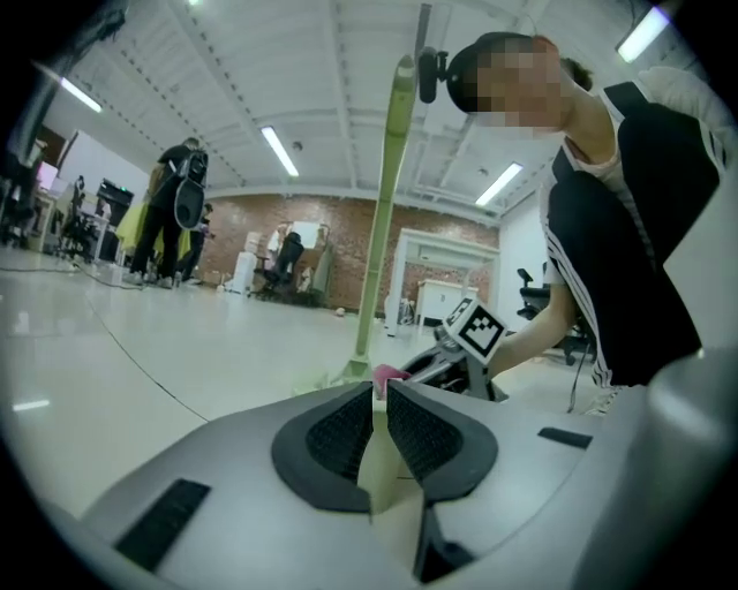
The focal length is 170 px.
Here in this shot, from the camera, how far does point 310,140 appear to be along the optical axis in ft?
8.02

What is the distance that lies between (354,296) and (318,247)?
3.990ft

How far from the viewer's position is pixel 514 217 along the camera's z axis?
3007 millimetres

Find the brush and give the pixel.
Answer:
(384, 231)

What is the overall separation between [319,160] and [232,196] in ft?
9.33

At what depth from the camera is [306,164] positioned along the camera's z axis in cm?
307.2

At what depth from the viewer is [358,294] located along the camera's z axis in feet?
11.19

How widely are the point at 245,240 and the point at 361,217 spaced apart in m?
2.84

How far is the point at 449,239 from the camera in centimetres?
117.9

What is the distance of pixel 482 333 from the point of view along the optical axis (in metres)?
0.21

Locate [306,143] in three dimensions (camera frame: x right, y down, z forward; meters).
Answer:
(-1.325, -2.851, 2.516)

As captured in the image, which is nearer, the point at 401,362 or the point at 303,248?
the point at 401,362

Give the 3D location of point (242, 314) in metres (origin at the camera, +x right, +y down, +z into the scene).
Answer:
(-0.949, 0.137, 1.050)

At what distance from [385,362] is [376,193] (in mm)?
3884

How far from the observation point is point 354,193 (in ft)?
11.65

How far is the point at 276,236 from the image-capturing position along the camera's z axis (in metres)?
3.02

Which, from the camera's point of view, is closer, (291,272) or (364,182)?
(291,272)
